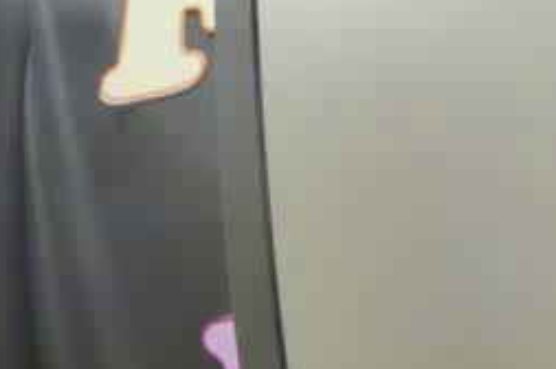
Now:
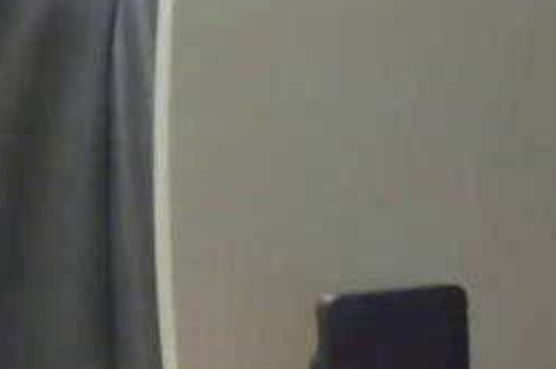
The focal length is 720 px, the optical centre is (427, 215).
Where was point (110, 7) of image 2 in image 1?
[20, 58]
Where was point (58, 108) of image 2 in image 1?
out of view
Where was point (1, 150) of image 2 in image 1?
out of view
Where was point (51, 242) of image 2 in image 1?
out of view
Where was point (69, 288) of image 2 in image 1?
out of view
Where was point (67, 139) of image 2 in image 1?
out of view
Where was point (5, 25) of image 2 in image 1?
out of view
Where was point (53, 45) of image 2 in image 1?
out of view
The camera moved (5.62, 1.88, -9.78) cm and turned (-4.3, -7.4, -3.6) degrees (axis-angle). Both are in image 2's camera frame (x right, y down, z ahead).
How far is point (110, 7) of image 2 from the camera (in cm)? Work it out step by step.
Match in image 1: (20, 58)
Lens distortion: too large to triangulate
Depth ≈ 98.9 cm
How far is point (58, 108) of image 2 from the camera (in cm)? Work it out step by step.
Match in image 1: out of view, so can't triangulate
Depth ≈ 89.0 cm
